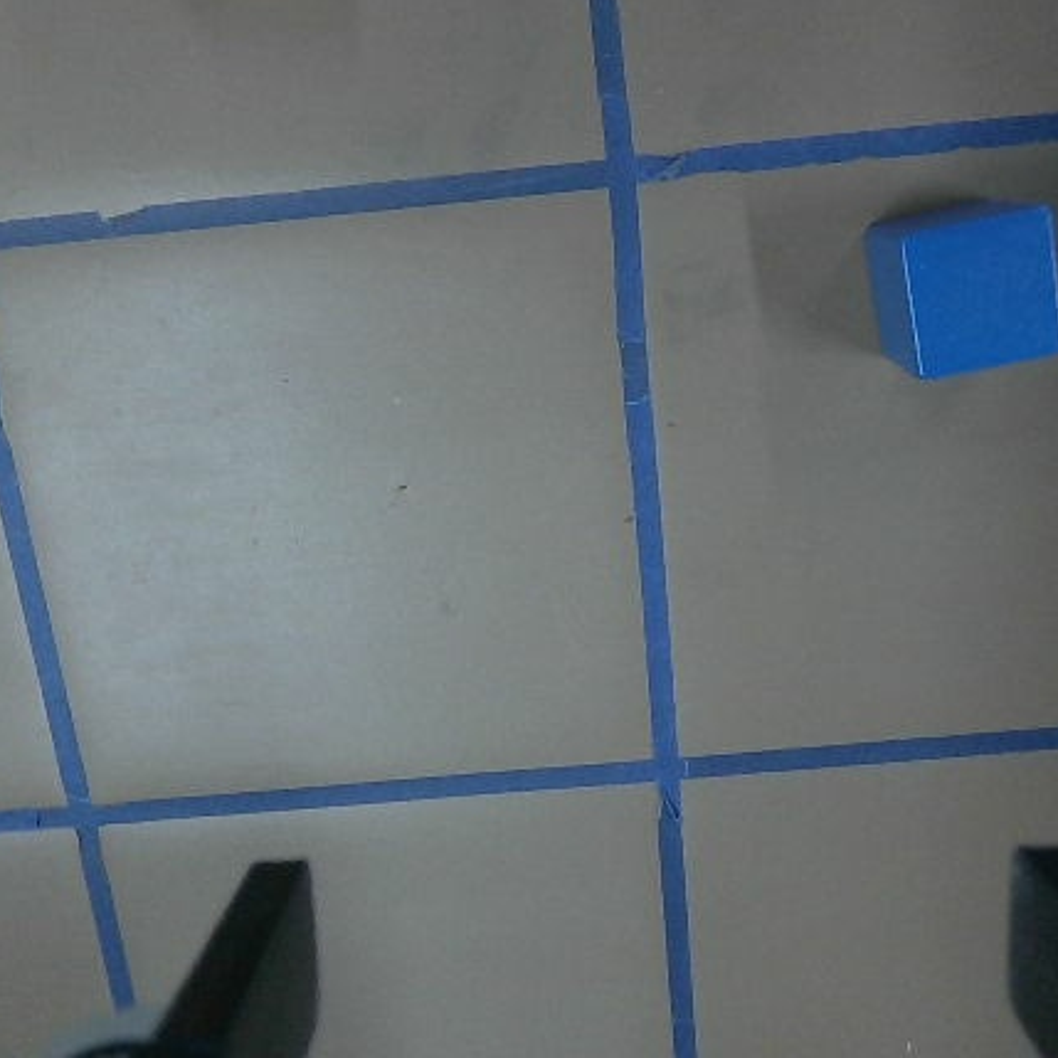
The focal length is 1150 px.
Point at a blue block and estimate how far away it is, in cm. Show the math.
Position in the image: (967, 294)
Endpoints: (877, 303), (1057, 273)
Apparent size = √((1057 − 877)² + (303 − 273)²) = 182 px
Physical size ≈ 5.9 cm
Distance = focal length × physical size ÷ apparent size = 1150 × 5.9 ÷ 182 = 37.3 cm
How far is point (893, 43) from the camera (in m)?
0.403
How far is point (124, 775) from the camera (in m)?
0.478
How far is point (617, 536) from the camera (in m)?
0.449
